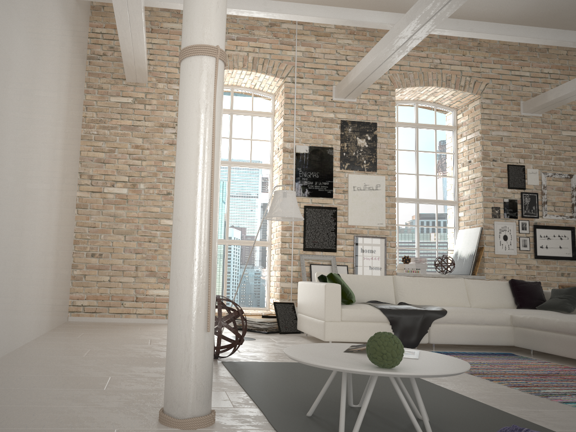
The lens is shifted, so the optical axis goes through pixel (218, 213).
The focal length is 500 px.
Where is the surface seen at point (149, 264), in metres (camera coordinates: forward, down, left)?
(7.16, 0.73, 0.99)

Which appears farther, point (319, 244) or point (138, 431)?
point (319, 244)

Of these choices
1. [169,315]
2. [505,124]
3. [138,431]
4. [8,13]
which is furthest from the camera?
[505,124]

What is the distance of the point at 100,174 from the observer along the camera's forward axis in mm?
7226

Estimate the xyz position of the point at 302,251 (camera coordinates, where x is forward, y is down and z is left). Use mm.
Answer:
(7437, 568, -1246)

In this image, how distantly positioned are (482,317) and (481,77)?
4.51 meters

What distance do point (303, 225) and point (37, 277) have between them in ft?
13.0

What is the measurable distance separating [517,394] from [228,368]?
201cm

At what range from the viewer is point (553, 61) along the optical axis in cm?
830

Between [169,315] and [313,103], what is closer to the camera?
[169,315]

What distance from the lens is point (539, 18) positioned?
25.1 feet

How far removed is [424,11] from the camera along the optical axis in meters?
5.17

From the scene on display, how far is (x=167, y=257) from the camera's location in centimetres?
720

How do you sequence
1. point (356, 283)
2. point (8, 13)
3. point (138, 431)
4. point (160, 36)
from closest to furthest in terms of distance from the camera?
point (138, 431) < point (8, 13) < point (356, 283) < point (160, 36)

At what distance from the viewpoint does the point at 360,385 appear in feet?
11.3

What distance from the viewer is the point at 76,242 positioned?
7075mm

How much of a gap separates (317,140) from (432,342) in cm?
349

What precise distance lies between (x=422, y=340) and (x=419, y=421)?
2.93 meters

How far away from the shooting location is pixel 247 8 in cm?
643

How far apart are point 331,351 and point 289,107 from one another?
553 cm

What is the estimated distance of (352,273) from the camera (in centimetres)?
750

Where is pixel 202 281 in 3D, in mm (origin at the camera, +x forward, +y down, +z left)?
(2478, 337, 82)

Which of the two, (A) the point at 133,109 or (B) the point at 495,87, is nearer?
(A) the point at 133,109
